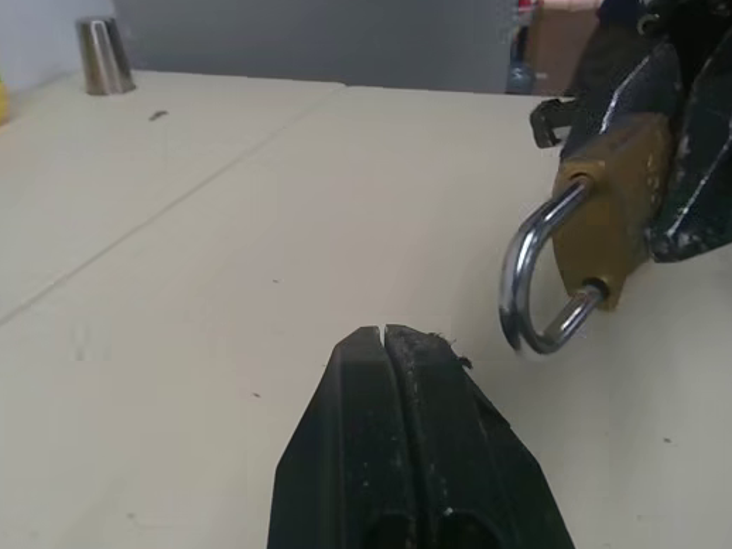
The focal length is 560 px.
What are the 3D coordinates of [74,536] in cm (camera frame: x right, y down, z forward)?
(-9.4, 8.4, 16.9)

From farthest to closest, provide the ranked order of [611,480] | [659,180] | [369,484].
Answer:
[611,480], [659,180], [369,484]

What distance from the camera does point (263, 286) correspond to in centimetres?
29.0

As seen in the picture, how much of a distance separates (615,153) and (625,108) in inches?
0.84

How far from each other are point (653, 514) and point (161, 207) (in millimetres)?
327

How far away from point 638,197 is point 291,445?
0.07 m

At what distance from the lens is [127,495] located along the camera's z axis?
182 millimetres

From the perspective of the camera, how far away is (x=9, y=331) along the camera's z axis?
0.854 feet

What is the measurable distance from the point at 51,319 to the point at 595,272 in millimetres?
260

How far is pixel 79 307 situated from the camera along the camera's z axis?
277mm

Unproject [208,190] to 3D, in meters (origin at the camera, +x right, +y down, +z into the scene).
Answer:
(-0.112, -0.060, 0.394)

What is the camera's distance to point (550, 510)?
0.06m

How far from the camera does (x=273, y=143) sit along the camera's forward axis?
1.552 ft

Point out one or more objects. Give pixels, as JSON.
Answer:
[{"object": "shackle", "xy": [530, 275]}]

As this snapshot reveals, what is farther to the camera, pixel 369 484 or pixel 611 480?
pixel 611 480

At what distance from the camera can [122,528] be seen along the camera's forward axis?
17.2 cm

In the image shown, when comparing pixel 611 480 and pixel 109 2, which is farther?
pixel 109 2

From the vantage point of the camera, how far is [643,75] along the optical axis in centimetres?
11.4
